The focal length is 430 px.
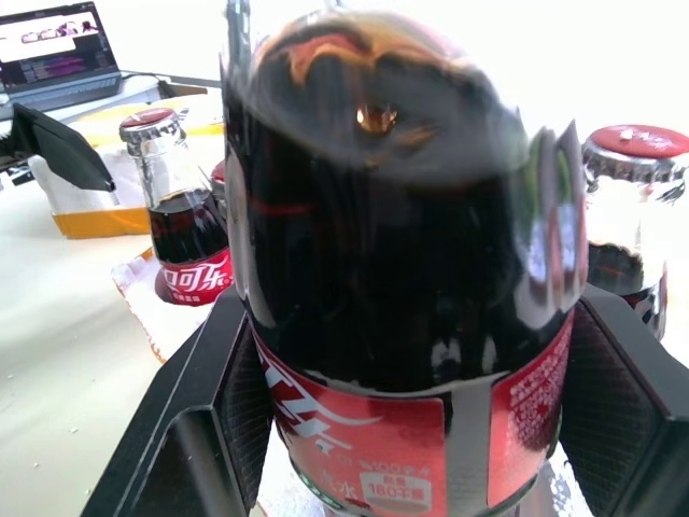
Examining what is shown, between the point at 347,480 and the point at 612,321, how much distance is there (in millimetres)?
48

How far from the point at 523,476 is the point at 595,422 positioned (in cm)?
1.4

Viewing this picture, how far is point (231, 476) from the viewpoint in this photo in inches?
2.44

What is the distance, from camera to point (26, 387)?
0.315 m

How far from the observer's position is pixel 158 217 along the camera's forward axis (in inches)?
8.77

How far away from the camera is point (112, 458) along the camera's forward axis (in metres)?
0.054

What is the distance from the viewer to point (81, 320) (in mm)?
369

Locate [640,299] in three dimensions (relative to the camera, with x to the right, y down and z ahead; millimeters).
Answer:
(101, 14, 142)

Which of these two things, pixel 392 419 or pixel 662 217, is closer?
pixel 392 419

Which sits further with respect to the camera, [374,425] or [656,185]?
[656,185]

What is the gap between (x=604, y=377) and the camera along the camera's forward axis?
63mm

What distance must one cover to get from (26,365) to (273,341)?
37.3 centimetres

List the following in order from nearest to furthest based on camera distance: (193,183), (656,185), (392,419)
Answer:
(392,419) < (656,185) < (193,183)

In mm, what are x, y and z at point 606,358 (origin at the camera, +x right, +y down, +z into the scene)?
(40, 15, 64)

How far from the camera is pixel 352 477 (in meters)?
0.063

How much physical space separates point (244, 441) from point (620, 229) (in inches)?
5.02

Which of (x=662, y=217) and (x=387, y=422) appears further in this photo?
(x=662, y=217)

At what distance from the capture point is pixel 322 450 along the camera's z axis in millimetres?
64

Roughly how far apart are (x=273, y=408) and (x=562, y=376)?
0.151 feet

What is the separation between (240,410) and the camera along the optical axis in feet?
0.206

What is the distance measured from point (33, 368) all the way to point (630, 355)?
1.303ft

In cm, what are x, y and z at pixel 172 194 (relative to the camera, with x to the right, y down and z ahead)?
(-8.7, -3.3, 21.8)

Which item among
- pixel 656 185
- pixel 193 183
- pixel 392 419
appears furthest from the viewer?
pixel 193 183
